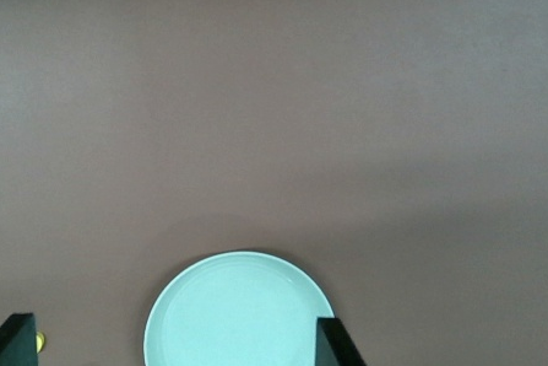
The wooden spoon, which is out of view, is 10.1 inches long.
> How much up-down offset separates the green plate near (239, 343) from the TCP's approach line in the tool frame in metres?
0.178 down
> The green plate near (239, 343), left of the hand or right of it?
right
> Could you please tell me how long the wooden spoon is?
The wooden spoon is 10.1 inches long.
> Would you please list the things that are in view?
Turquoise plate, small yellow item, two dark gripper fingers, brownish surface
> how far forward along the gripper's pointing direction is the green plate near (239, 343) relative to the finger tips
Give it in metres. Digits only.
0.318
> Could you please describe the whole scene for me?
The camera looks down on a plain greyish-brown surface, which is mostly empty. A round, pale turquoise plate sits near the bottom and is partly cut off by the edge of the photo. Two dark gripper fingers show at the bottom, and a small yellow item is partly hidden beside the left one.
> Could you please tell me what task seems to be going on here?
The gripper is positioned over a surface with a plate, but the exact task isn't clear from this photo.
